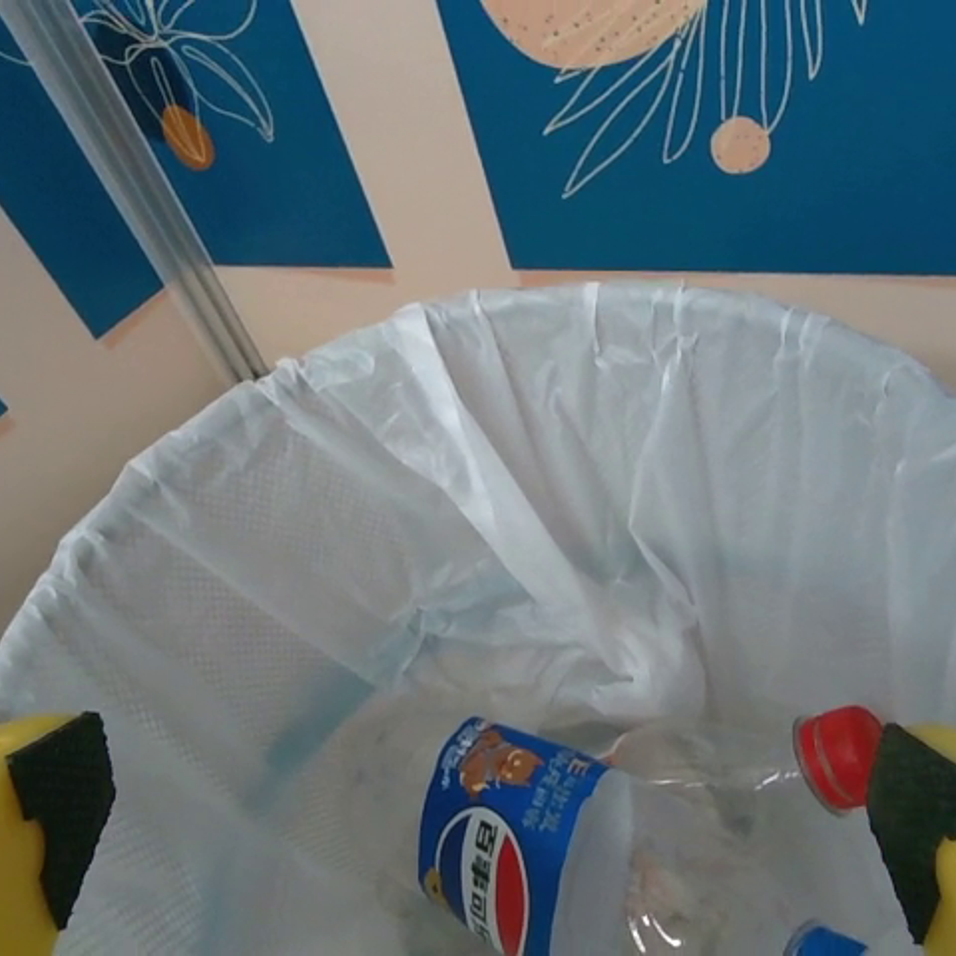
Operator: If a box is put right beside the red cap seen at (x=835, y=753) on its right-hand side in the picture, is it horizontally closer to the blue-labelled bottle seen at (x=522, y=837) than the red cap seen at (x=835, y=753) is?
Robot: no
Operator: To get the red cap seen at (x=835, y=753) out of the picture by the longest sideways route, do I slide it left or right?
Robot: left
